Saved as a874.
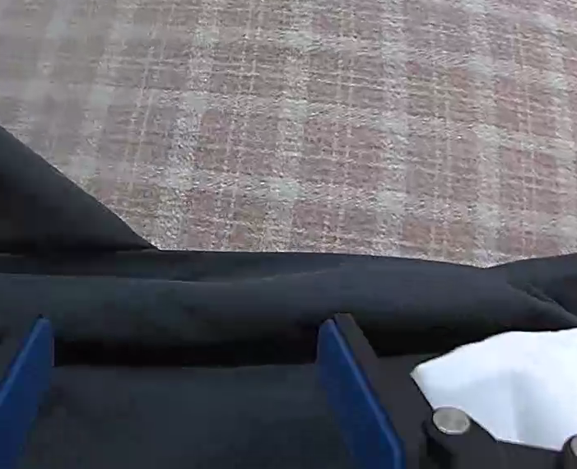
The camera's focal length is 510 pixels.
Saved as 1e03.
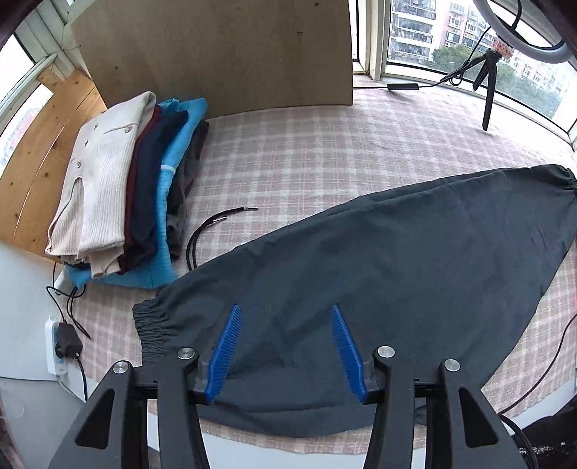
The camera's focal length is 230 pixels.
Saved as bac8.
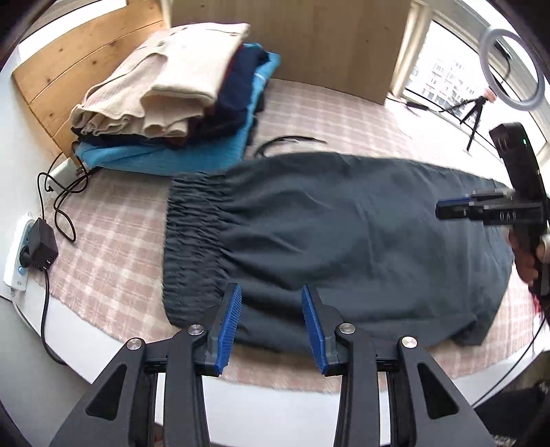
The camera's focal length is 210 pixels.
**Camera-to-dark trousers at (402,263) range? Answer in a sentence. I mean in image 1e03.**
In camera coordinates, the dark trousers at (402,263) have a depth of 25.1 centimetres.

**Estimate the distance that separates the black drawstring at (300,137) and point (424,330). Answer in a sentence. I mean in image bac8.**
The real-world distance between the black drawstring at (300,137) and point (424,330) is approximately 30.7 centimetres.

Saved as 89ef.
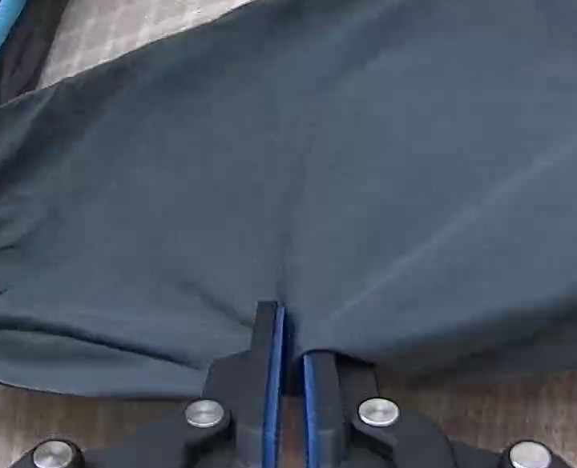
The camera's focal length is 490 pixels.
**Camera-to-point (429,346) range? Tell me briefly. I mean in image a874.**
The image puts point (429,346) at a depth of 16.8 centimetres.

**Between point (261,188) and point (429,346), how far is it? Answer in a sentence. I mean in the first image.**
The actual distance between point (429,346) and point (261,188) is close to 8.6 centimetres.

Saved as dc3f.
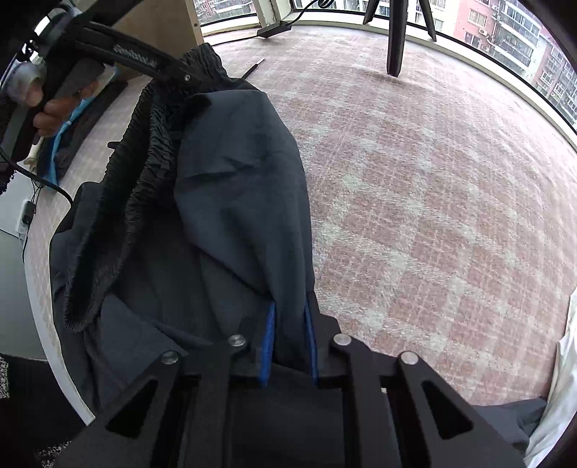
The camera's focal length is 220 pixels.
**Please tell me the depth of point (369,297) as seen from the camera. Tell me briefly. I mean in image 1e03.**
Looking through the camera, point (369,297) is about 23.9 centimetres away.

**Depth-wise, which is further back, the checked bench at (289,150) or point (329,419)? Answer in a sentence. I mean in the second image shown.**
Of the pair the checked bench at (289,150) and point (329,419), the one farther out is the checked bench at (289,150).

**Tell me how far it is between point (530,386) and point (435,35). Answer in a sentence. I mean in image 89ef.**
In the real scene, point (530,386) and point (435,35) are separated by 14.9 centimetres, point to point.

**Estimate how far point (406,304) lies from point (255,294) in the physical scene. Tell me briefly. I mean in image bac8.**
Point (255,294) and point (406,304) are 15.7 centimetres apart.

